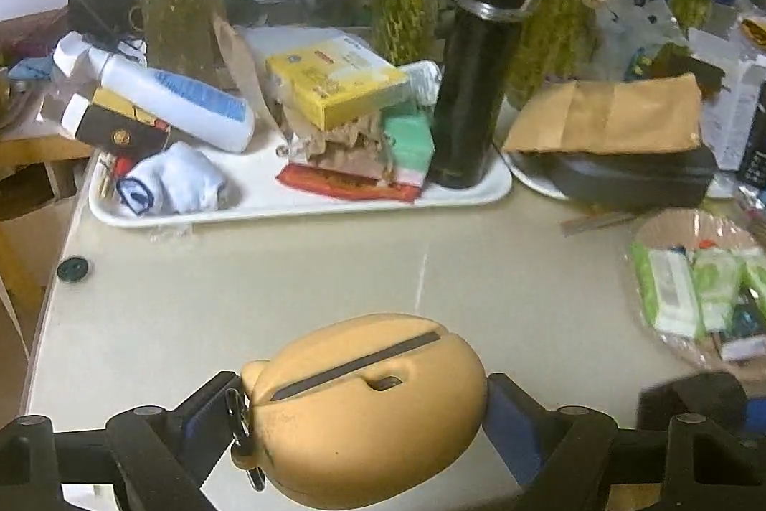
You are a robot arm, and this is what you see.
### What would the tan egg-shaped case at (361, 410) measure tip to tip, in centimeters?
Approx. 7.0cm.

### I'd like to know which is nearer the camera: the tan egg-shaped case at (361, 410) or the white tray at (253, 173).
The tan egg-shaped case.

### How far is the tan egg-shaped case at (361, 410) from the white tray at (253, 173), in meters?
Approx. 0.435m.

